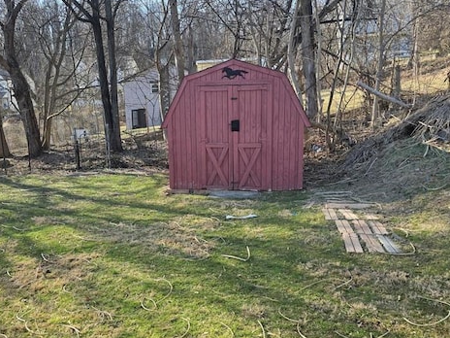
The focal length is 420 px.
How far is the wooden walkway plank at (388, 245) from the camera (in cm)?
465.6
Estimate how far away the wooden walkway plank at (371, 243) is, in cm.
473.8
